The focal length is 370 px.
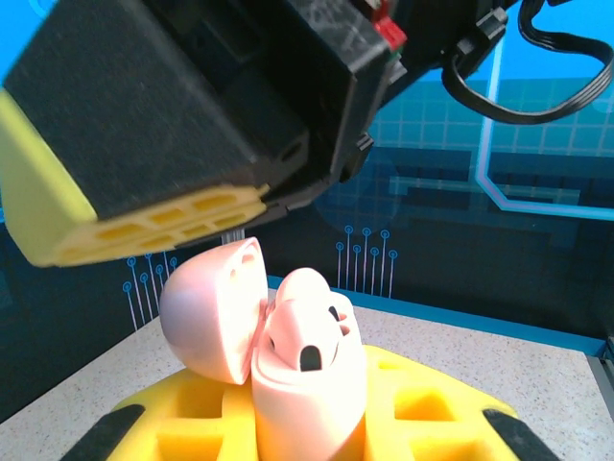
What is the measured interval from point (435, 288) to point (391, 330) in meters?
0.140

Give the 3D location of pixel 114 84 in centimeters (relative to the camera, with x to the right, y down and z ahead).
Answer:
(-3.8, -2.9, 7.3)

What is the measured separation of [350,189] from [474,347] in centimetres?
34.8

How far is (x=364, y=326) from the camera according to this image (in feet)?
2.156

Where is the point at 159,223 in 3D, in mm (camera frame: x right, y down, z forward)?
(-34, -2, 87)

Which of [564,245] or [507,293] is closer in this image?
[564,245]

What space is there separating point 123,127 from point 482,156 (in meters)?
0.638

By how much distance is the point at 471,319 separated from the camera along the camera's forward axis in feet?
2.239

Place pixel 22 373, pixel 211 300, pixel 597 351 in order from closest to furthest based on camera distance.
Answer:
pixel 211 300
pixel 22 373
pixel 597 351

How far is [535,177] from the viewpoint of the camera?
58.9 cm

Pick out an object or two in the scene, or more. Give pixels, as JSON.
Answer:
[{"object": "pale pink earbud", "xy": [305, 293]}]

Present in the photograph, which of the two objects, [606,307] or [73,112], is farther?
[606,307]

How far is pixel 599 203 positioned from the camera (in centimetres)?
56.5

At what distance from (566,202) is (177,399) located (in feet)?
2.217

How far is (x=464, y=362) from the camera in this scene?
560 millimetres

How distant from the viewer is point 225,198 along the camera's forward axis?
0.086 metres

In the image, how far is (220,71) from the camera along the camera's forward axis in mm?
77

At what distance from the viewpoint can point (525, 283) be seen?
2.112 ft
